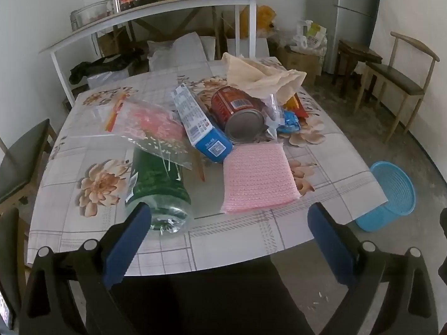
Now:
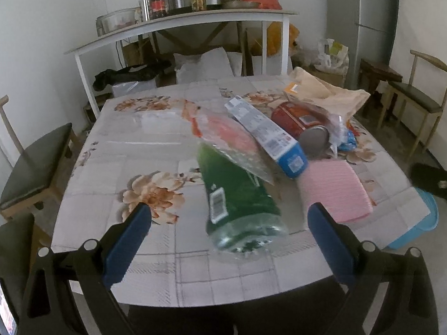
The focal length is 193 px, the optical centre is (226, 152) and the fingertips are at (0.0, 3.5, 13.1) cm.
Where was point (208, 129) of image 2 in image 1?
[127, 122]
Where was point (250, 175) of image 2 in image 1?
[164, 162]
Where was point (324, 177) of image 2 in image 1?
[246, 161]
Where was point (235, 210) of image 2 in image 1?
[139, 192]
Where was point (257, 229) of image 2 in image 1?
[156, 209]
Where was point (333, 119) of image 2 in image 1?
[266, 102]
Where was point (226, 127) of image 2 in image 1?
[150, 118]
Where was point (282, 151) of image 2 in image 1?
[199, 136]
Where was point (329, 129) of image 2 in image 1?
[264, 112]
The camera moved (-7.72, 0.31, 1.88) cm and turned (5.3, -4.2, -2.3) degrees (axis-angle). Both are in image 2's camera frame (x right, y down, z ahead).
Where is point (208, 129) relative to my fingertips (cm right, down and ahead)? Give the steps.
Same point in image 1: (127, 122)
Lens distortion: too large to triangulate
Depth: about 17.6 cm
Right of the camera = (x - centre x) * depth / focal length = (208 - 226) * 17.6 / 193 = -1.6 cm
Down from the camera = (y - centre y) * depth / focal length = (129 - 152) * 17.6 / 193 = -2.1 cm
From the fingertips = (right, down, depth) - fingertips = (-1.6, -2.1, 17.6) - (0.0, 3.5, 13.1) = (-1.6, -5.6, 4.5) cm
Would closing now pinch that exact spot? no
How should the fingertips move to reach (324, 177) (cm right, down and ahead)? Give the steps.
Same point in image 1: (246, 161)
Lens distortion: too large to triangulate
Depth: about 21.4 cm
Right of the camera: about 12.0 cm
Down from the camera: about 3.1 cm
From the fingertips = (right, down, depth) - fingertips = (12.0, 3.1, 21.4) - (0.0, 3.5, 13.1) = (12.0, -0.4, 8.3) cm
Would closing now pinch that exact spot? no
